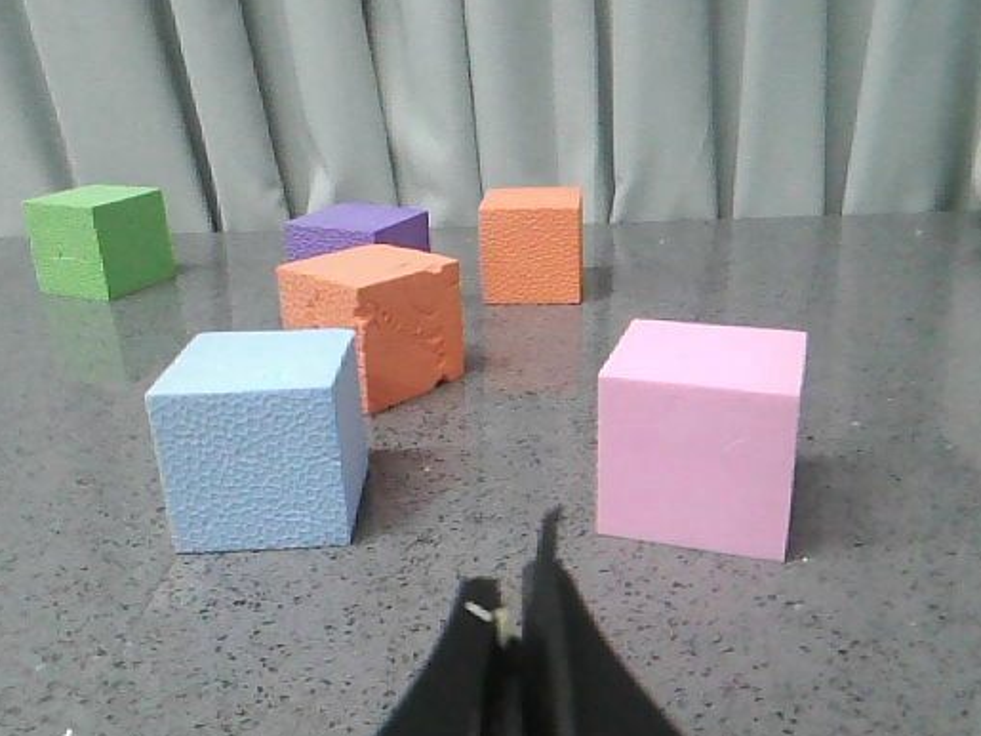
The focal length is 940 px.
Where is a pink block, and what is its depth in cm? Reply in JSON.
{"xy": [700, 401], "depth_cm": 29.2}
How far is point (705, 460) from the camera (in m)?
0.30
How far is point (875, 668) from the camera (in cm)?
25.6
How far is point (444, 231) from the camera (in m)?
0.76
